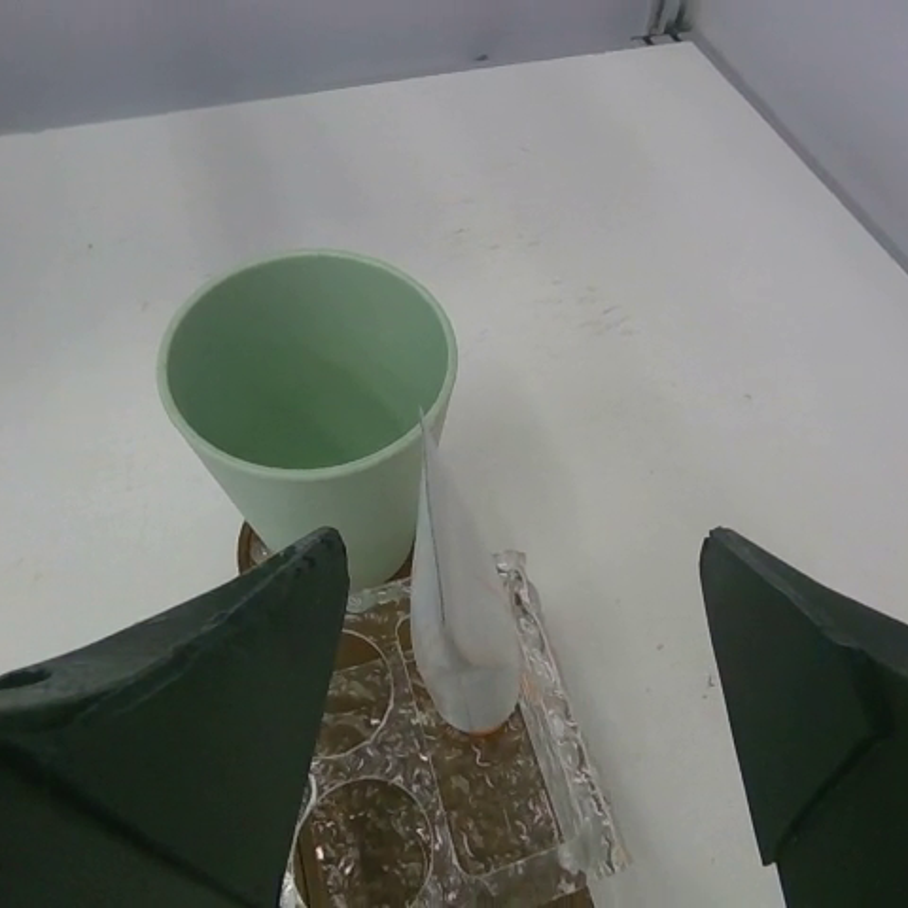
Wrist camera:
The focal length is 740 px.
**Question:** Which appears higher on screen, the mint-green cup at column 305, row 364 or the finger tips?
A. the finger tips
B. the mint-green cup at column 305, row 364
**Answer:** B

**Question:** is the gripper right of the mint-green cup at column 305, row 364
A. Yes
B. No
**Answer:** A

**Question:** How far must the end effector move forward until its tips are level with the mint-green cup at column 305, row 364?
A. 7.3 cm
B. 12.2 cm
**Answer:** B

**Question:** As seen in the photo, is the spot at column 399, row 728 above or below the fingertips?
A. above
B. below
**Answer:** B

